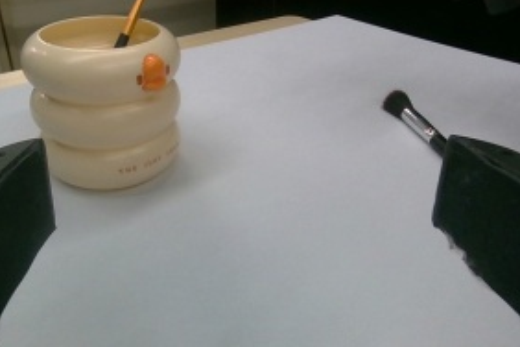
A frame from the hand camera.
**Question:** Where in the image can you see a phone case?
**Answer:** I don't see a phone case.

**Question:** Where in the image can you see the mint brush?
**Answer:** This image doesn't seem to have a mint brush in it.

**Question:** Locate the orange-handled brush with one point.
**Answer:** (x=131, y=15)

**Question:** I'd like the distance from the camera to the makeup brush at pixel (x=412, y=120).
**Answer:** 35.8 cm

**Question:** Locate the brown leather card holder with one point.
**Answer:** This photo doesn't show any brown leather card holder.

